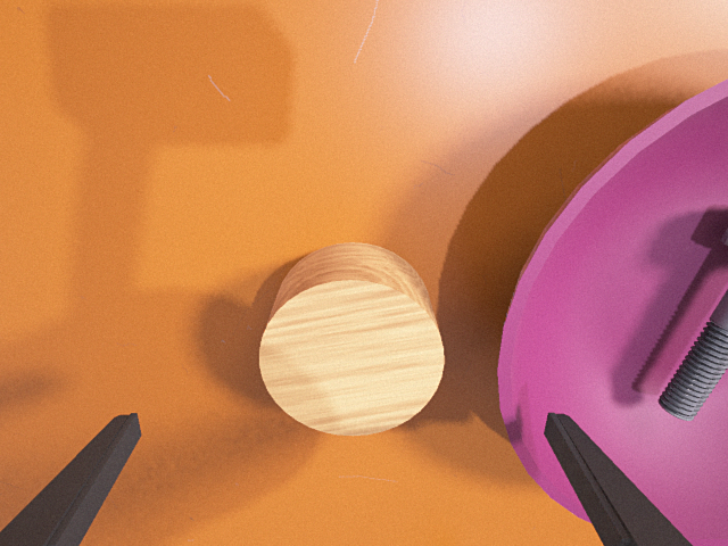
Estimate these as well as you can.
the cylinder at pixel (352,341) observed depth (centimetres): 12
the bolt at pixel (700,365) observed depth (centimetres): 13
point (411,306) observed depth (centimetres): 12
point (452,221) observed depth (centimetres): 13
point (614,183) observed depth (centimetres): 12
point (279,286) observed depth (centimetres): 14
